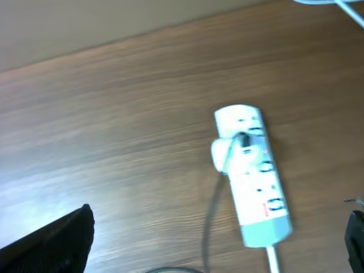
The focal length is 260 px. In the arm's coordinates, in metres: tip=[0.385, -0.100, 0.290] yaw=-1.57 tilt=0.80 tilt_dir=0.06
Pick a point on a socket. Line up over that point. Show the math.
Socket: at (253, 176)
Spot straight below the gripper: (233, 228)
Error right in the image ≈ 0.029 m
Error up in the image ≈ 0.069 m
Image right, in the arm's axes = (cos(yaw), sin(yaw)) = (cos(-1.57), sin(-1.57)) = (0.001, -1.000)
Image up, in the arm's axes = (-sin(yaw), cos(yaw)) = (1.000, 0.001)
Move = error right × image right + error up × image up = 0.029 × (0.001, -1.000) + 0.069 × (1.000, 0.001) = (0.069, -0.029) m
Goal = tip + move = (0.385, -0.100) + (0.069, -0.029) = (0.454, -0.129) m
Length of the move = √(0.069² + (-0.029)²) = 0.075 m
Lined up to begin with (within 0.02 m)? 0.075 ≥ 0.02, so no
